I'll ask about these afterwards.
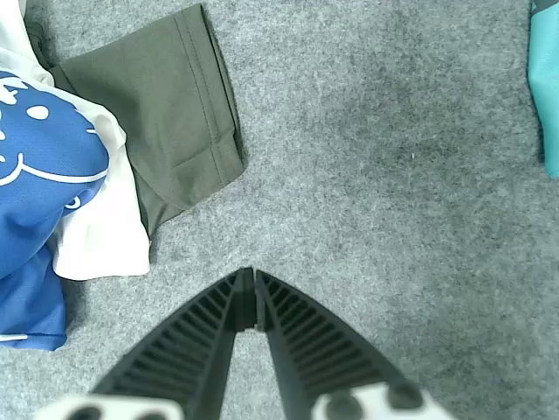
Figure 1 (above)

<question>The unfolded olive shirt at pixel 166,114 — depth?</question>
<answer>roughly 22.5 cm</answer>
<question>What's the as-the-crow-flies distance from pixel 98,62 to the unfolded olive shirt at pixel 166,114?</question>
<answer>roughly 4.7 cm</answer>
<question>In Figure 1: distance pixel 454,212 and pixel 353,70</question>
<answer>roughly 9.9 cm</answer>
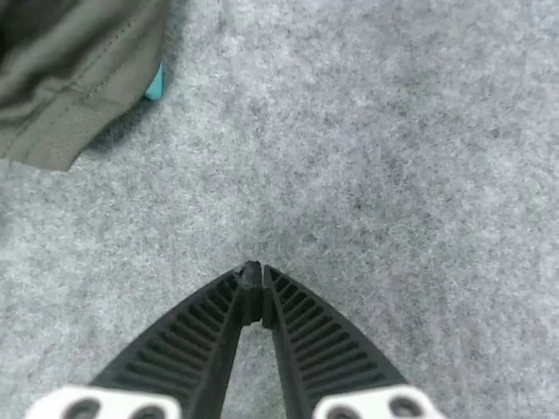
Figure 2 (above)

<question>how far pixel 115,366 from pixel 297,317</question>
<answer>roughly 4.7 cm</answer>
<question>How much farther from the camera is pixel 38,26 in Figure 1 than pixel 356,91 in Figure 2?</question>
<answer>6.7 cm</answer>
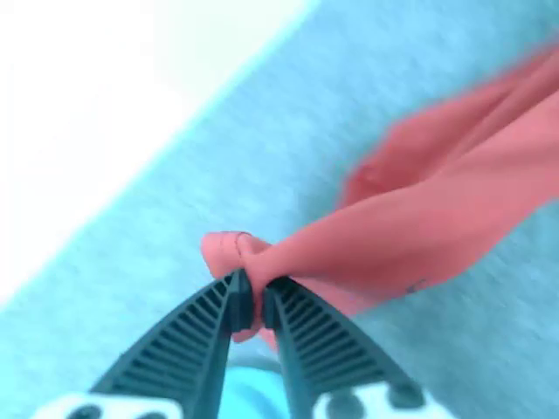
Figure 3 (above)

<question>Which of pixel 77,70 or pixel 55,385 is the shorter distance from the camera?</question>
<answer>pixel 55,385</answer>
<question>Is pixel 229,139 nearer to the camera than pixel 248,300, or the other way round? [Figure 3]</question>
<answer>pixel 248,300</answer>
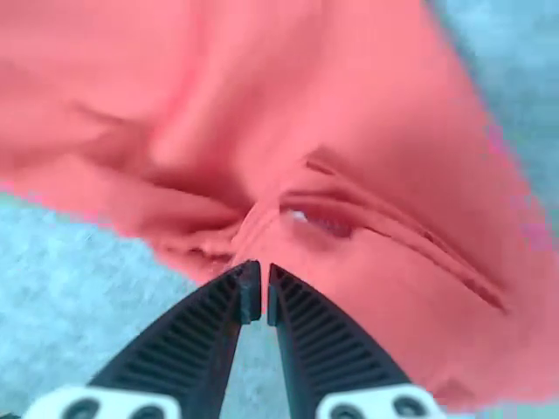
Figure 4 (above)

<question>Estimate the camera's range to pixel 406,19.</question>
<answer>roughly 14.9 cm</answer>
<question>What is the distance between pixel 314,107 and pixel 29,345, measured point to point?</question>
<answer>roughly 20.3 cm</answer>
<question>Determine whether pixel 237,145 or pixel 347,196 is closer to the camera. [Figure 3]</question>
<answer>pixel 347,196</answer>
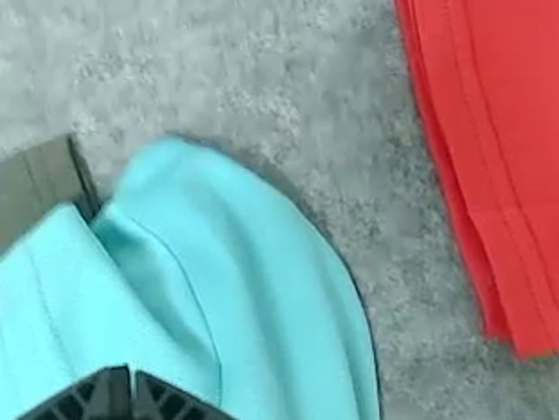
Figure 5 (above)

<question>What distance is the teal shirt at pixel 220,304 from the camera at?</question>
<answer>roughly 26.5 cm</answer>
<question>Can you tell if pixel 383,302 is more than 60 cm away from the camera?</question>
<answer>no</answer>
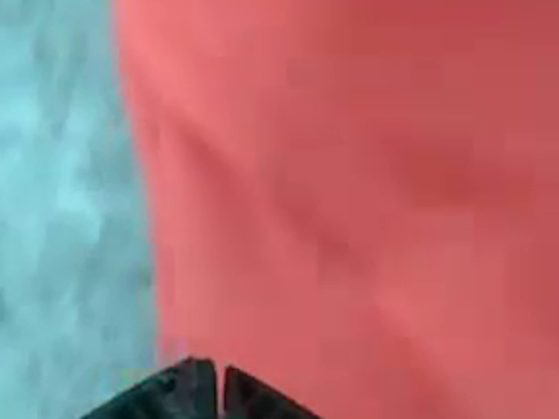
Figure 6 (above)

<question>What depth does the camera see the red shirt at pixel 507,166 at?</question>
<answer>roughly 16.0 cm</answer>
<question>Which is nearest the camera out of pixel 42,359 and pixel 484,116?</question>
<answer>pixel 484,116</answer>
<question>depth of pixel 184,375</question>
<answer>roughly 12.8 cm</answer>
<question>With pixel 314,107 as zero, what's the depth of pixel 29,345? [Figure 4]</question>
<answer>roughly 6.4 cm</answer>
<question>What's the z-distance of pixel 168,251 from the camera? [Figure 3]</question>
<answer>roughly 38.6 cm</answer>
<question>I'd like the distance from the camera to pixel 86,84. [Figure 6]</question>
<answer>roughly 15.5 cm</answer>
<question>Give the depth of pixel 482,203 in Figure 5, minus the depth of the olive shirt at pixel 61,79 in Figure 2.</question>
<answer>13.2 cm</answer>
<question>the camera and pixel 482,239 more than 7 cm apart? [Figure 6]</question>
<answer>yes</answer>
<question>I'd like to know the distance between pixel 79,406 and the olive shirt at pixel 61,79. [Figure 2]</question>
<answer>roughly 12.6 cm</answer>
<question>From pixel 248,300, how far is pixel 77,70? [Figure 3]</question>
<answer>roughly 42.8 cm</answer>
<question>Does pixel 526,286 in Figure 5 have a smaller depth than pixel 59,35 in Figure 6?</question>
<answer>no</answer>
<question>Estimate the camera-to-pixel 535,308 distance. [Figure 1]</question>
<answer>roughly 23.8 cm</answer>
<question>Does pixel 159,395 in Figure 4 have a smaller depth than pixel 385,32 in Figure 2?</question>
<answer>yes</answer>
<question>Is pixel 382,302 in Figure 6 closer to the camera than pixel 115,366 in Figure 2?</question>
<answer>no</answer>
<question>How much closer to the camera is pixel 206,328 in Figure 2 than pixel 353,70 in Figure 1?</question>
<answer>12.0 cm</answer>
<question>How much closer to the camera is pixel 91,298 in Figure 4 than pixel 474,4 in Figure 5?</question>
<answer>7.8 cm</answer>
